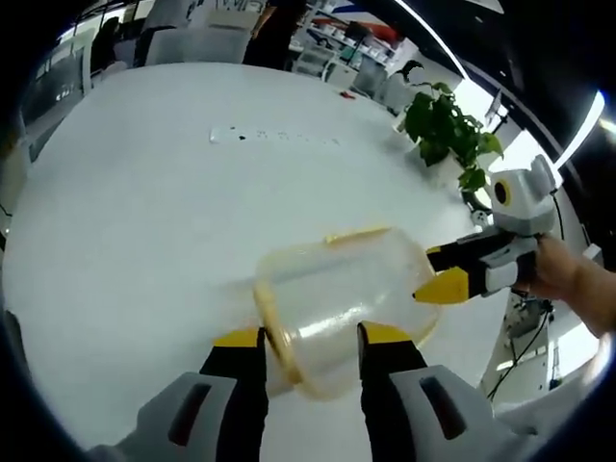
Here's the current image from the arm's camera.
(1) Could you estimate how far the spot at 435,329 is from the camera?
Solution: approximately 24.6 cm
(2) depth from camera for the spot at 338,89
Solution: approximately 80.4 cm
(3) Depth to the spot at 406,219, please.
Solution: approximately 36.3 cm
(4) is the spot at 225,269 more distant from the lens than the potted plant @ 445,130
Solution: no
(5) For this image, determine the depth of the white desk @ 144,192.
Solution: approximately 18.1 cm
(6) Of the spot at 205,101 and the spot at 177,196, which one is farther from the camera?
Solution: the spot at 205,101
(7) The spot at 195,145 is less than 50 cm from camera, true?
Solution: yes
